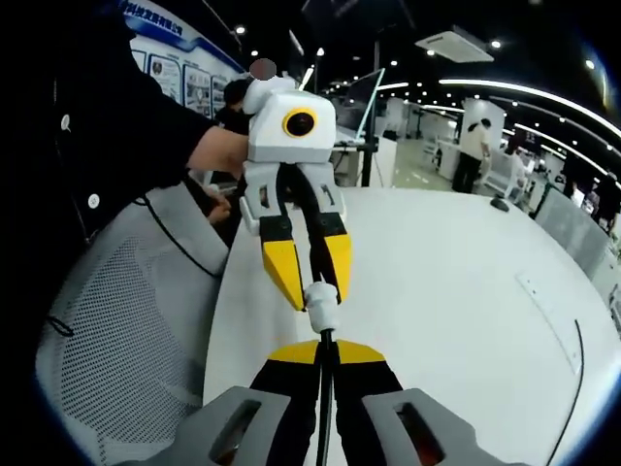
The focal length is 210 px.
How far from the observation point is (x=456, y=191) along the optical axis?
297.8 cm

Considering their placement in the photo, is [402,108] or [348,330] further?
[402,108]

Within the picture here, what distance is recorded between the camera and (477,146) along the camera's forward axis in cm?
230.0

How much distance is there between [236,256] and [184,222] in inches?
4.38

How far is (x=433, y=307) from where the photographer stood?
25.4cm

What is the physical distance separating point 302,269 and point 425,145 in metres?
5.265

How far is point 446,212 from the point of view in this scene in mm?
519

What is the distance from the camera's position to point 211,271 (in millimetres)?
292

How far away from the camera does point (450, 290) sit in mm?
277

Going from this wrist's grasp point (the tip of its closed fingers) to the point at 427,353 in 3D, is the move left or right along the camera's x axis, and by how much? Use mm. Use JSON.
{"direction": "right", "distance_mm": 128}

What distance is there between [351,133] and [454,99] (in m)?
5.851

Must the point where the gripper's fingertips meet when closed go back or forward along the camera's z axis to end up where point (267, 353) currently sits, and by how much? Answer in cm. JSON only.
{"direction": "forward", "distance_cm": 7.7}

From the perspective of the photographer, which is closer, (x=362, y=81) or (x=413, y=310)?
(x=413, y=310)

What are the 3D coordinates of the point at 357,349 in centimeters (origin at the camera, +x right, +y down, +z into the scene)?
(1.9, 5.3, 9.0)

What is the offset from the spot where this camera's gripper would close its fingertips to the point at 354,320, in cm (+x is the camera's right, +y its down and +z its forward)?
(4.2, 4.0, 11.8)

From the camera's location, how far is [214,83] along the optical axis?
2292 mm

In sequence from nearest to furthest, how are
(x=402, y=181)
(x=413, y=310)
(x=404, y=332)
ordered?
(x=404, y=332)
(x=413, y=310)
(x=402, y=181)

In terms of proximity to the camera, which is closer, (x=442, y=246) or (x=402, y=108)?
(x=442, y=246)

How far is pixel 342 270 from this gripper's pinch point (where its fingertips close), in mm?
49

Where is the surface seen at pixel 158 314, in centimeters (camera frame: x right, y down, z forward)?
(-17.9, 8.2, 16.8)

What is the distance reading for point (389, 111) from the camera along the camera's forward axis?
4.700m

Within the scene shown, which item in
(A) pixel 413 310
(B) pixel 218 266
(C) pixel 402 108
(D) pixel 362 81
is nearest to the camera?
(A) pixel 413 310

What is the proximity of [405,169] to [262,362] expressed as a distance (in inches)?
167.23

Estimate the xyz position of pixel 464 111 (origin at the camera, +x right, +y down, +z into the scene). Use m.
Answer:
(3.895, -3.458, 3.598)

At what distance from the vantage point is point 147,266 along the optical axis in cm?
17.7

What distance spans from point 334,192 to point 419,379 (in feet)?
0.726

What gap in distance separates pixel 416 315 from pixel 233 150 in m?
0.330
